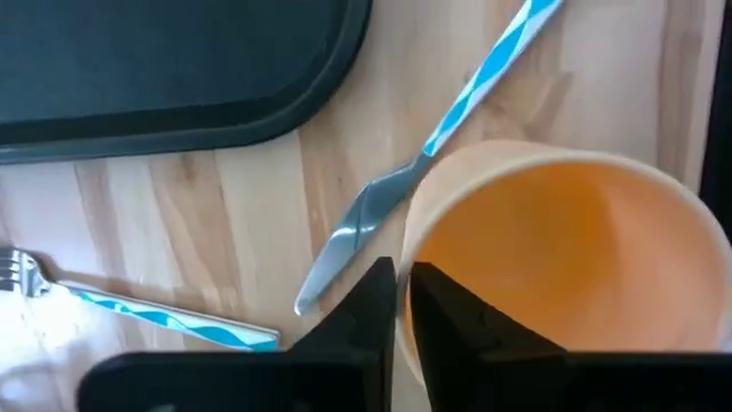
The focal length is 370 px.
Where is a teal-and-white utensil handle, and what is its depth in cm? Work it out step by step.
Position in the image: (237, 335)
Edge pixels: (86, 301), (277, 344)
Size in the image = sqrt((277 - 86)^2 + (344 - 301)^2) = 196 px
Real size: about 12.1 cm
Distance = focal length * real size / size in the image = 370 * 12.1 / 196 = 22.8 cm
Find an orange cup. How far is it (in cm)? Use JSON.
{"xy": [563, 229], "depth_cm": 15.4}
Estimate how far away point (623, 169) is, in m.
0.116
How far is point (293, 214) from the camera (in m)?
0.194
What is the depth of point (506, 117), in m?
0.171
